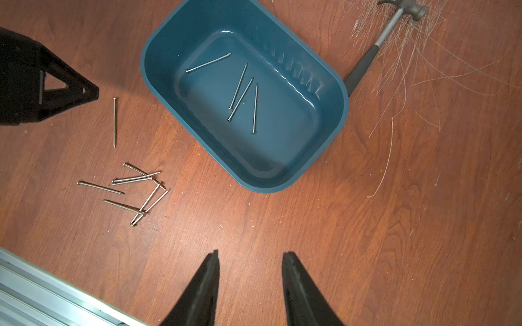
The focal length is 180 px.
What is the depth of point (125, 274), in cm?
26.6
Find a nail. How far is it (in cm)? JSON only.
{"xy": [189, 70], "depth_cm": 28.1}
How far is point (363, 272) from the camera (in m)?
0.250
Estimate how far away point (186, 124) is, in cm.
20.9
